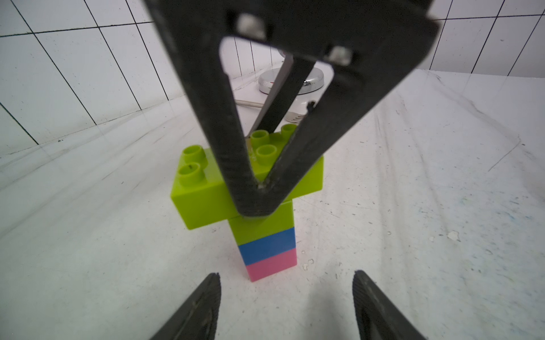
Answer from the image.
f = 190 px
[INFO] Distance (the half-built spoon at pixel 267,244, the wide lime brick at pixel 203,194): 2 in
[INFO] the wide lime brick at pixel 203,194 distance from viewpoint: 3 in
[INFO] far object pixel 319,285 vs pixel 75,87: pixel 75,87
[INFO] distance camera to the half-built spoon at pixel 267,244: 4 in
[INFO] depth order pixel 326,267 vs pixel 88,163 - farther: pixel 88,163
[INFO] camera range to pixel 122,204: 7 in
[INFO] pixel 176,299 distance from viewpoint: 4 in
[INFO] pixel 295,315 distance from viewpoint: 4 in
